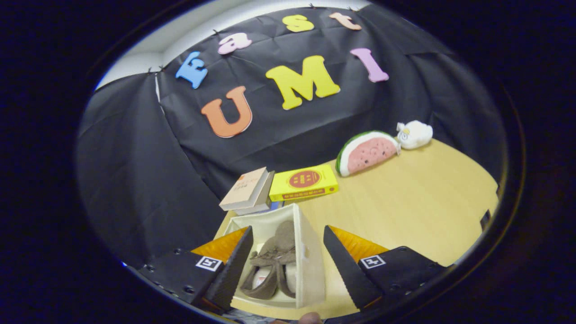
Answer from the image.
**Give me the range from the camera to pixel (392, 175).
[A] 473mm
[B] 864mm**
A

**Find the depth of pixel (271, 68).
[A] 1162mm
[B] 650mm
[C] 3710mm
[D] 2076mm**
B

**What's the depth to pixel (230, 120)?
[A] 433mm
[B] 806mm
[C] 233mm
[D] 125mm**
B

**how far away is pixel (230, 120) from pixel (392, 175)
[A] 3688mm
[B] 924mm
[C] 1846mm**
B

**Is pixel (375, 98) set back farther from the camera than pixel (399, 168)?
[A] Yes
[B] No**
A

**hey which is further back, pixel (365, 219) or pixel (341, 92)
[A] pixel (341, 92)
[B] pixel (365, 219)**
A

**Between pixel (271, 68) and pixel (341, 92), what's the distance?
[A] 254mm
[B] 443mm
[C] 145mm**
B

